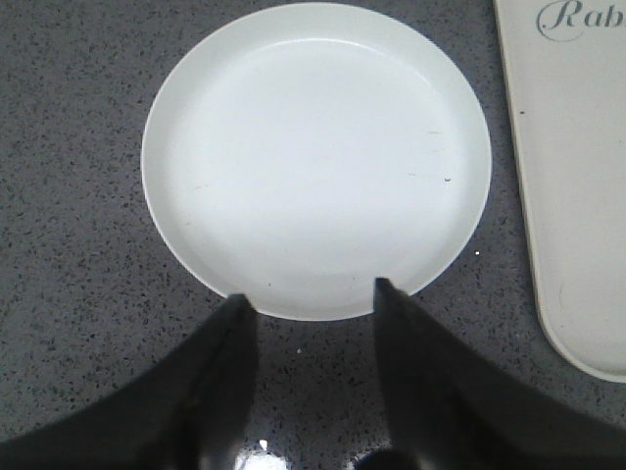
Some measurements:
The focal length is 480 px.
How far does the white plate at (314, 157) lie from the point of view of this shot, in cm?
Maybe 27.4 cm.
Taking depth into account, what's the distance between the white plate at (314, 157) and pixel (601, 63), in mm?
Looks like 182 mm.
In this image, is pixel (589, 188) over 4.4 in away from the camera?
Yes.
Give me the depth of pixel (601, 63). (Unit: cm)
That's 28.6 cm.
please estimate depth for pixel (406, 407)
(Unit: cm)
Maybe 10.3 cm.
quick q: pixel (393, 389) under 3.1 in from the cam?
No.
